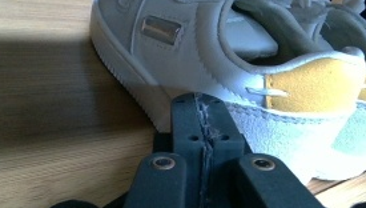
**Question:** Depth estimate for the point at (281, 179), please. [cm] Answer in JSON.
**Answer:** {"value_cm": 6.4}

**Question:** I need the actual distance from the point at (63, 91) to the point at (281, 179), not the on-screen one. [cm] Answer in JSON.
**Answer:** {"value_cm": 10.8}

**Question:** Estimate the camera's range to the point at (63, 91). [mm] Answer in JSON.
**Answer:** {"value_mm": 135}

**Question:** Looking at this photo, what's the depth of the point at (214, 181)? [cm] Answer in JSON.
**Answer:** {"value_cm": 7.6}

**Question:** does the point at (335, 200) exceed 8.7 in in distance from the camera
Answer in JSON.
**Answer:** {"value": false}

